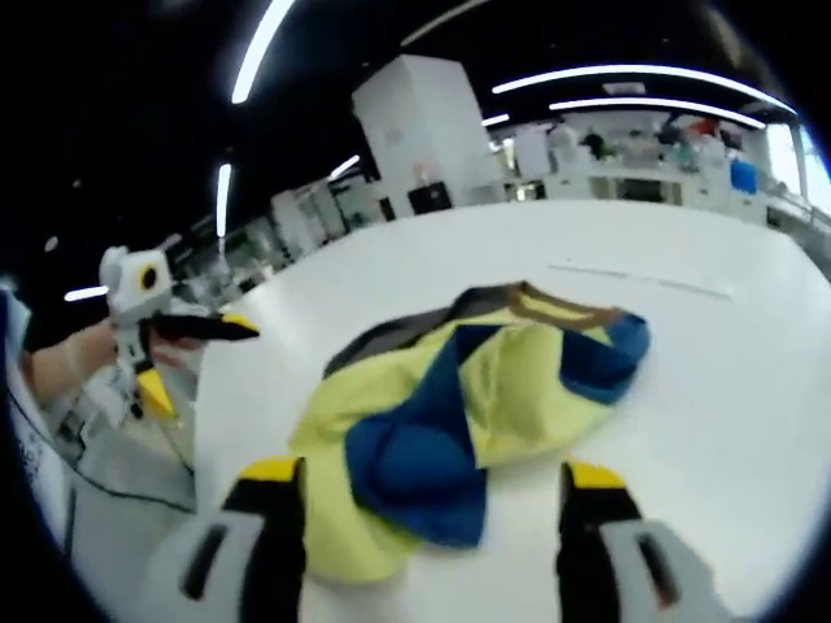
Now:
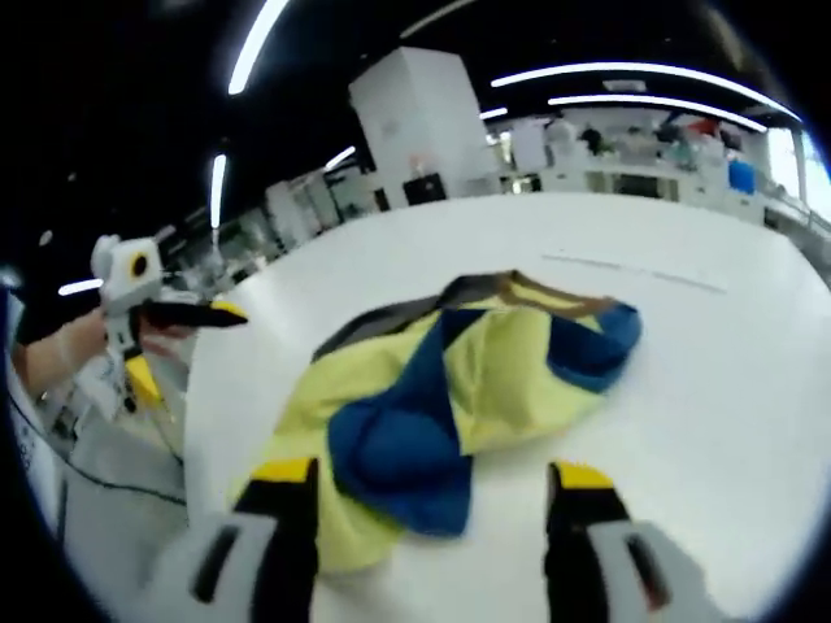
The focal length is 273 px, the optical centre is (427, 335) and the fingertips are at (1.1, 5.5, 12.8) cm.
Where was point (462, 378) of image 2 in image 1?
[477, 393]
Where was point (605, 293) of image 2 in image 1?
[613, 304]
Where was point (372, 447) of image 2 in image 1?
[388, 461]
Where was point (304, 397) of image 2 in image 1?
[319, 411]
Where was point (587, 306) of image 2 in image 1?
[596, 317]
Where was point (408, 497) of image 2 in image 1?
[423, 510]
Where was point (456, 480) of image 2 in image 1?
[472, 493]
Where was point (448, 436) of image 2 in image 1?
[464, 451]
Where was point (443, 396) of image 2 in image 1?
[459, 412]
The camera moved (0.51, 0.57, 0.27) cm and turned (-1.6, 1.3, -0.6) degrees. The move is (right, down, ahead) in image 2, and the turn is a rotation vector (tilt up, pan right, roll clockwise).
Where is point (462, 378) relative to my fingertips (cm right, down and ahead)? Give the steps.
In image 1: (477, 393)
Lens distortion: small
Corrected for the turn = (477, 393) rotated by (1.6, -1.3, 0.6) degrees = (470, 385)
Parallax in x = 470 - 462 = 8 px, too small to triangulate
Depth ≈ 15.9 cm
Right of the camera = (x - centre x) * depth / focal length = (462 - 427) * 15.9 / 273 = 2.0 cm
Down from the camera = (y - centre y) * depth / focal length = (378 - 335) * 15.9 / 273 = 2.5 cm
From the fingertips = (right, down, depth) - fingertips = (2.0, 2.5, 15.9) - (1.1, 5.5, 12.8) = (0.9, -3.0, 3.1) cm
Between the fingers? no
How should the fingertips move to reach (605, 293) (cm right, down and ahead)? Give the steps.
In image 1: (613, 304)
Lens distortion: too large to triangulate
Depth ≈ 26.1 cm
Right of the camera ≈ 20.4 cm
Down from the camera ≈ -4.8 cm
From the fingertips = (right, down, depth) - fingertips = (20.4, -4.8, 26.1) - (1.1, 5.5, 12.8) = (19.3, -10.3, 13.3) cm
Between the fingers? no
